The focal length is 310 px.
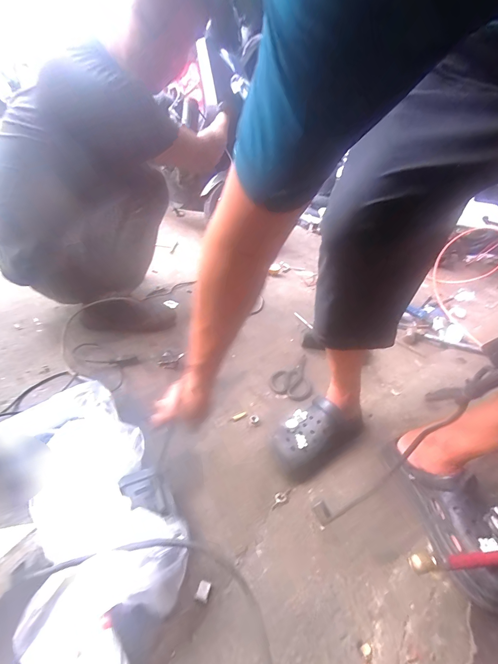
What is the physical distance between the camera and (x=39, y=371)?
0.714 metres

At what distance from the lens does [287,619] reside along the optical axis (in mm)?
365

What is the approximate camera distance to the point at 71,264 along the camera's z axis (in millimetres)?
762

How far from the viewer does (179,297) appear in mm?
1121

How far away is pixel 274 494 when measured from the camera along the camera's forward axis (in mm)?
529

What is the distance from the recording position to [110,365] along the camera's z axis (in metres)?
0.748

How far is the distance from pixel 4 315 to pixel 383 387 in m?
1.073

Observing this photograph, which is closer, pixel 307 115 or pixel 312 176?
pixel 307 115

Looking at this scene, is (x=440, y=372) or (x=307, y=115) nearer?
(x=307, y=115)

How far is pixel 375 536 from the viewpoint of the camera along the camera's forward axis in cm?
45.4

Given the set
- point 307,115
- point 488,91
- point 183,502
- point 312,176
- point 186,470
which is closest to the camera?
point 307,115

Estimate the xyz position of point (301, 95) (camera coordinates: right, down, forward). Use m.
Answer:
(0.033, -0.150, 0.195)

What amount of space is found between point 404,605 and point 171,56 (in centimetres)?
106.5

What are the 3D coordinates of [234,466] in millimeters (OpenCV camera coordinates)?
(-26, 250, 572)

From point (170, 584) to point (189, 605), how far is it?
0.070 metres

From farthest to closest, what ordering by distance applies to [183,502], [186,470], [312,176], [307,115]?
[186,470]
[183,502]
[312,176]
[307,115]

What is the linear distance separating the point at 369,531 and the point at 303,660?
18.4 cm

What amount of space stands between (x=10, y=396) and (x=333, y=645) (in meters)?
0.688

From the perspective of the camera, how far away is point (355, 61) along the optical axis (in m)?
0.190

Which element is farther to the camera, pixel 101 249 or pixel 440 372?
pixel 440 372

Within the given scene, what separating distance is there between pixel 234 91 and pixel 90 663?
1747 millimetres

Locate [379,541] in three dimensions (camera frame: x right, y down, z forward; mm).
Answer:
(190, 305, 448)

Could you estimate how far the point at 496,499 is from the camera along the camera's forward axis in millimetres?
524
